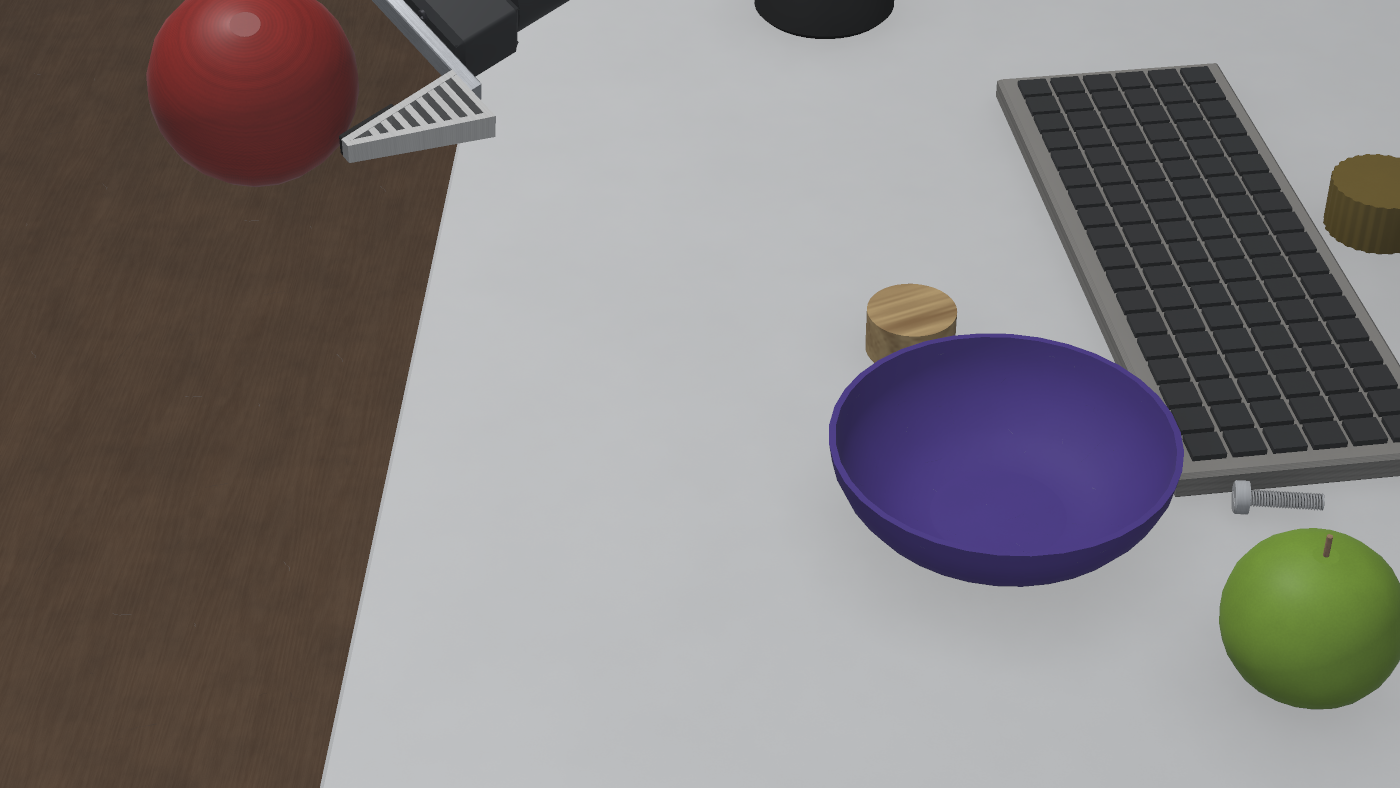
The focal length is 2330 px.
The z-distance from the camera to pixel (1172, 485) is 0.997 metres.
Along the camera's viewing axis, the keyboard @ (1210, 276) is 1.172 metres out.
The bowl @ (1005, 457) lies at roughly 1.080 metres from the camera.
From the keyboard @ (1210, 276) to the cylinder @ (907, 318) it is 0.161 metres.
In the depth comparison of pixel (846, 88) and the bolt @ (1271, 499), the closer one is the bolt @ (1271, 499).
